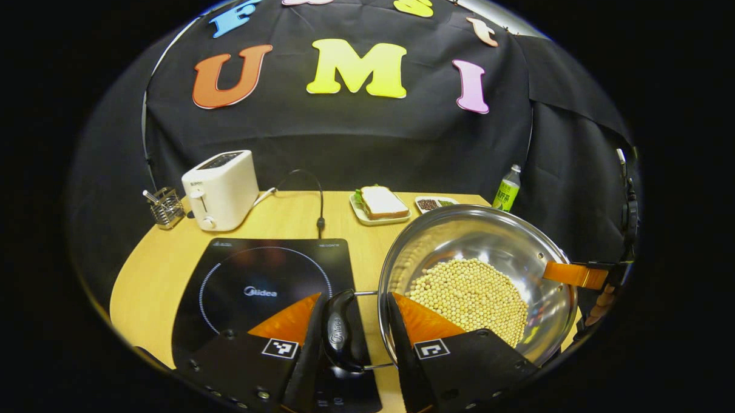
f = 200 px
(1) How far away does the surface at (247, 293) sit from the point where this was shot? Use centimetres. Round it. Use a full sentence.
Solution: The distance between the lens and the surface at (247, 293) is 20 centimetres.
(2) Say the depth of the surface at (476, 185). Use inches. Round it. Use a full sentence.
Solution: The depth of the surface at (476, 185) is 29 inches.
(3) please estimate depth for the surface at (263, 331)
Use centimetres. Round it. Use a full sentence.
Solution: The surface at (263, 331) appears at a camera distance of 7 centimetres.
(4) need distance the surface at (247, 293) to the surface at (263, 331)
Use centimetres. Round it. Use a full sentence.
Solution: The real-world distance between the surface at (247, 293) and the surface at (263, 331) is approximately 18 centimetres.
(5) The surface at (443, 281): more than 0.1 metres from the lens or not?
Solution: Yes
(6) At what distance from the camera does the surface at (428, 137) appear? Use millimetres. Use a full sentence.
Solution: The surface at (428, 137) lies at roughly 644 millimetres from the camera.
